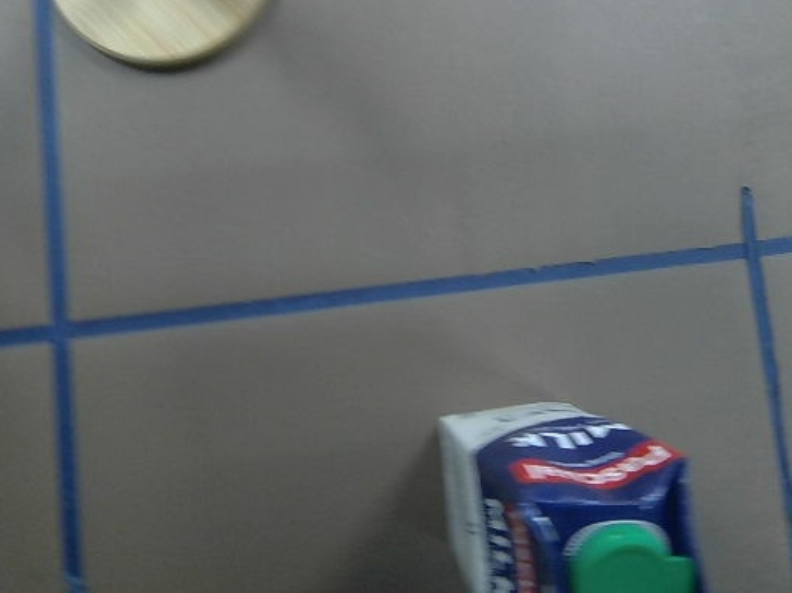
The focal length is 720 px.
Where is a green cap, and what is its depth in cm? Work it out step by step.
Location: (634, 562)
Opposite edges: (572, 558), (687, 558)
Span in pixels = 687 - 572 = 115 px
Real span ≈ 4.0 cm
Depth = focal length · real span / span in pixels = 720 · 4.0 / 115 = 25.0 cm
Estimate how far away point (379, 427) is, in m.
0.402
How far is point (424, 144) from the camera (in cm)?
42.4
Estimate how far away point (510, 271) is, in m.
0.419
